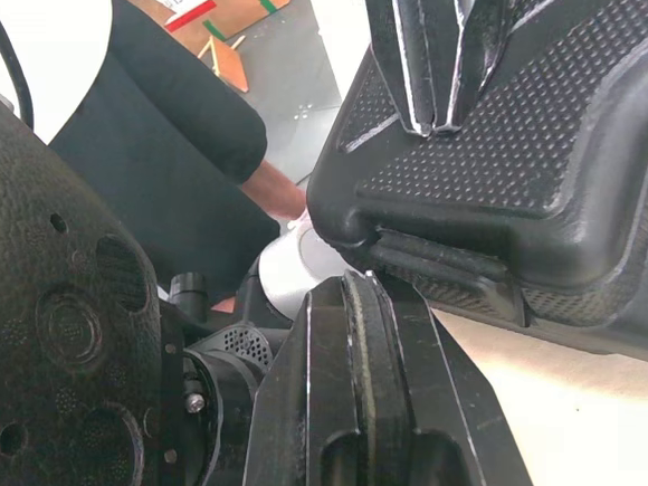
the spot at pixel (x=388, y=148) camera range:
0.086 m.
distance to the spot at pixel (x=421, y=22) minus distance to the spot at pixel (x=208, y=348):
-0.176 m.
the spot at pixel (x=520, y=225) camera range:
0.066 m.
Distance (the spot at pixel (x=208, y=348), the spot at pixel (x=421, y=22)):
0.219 m.
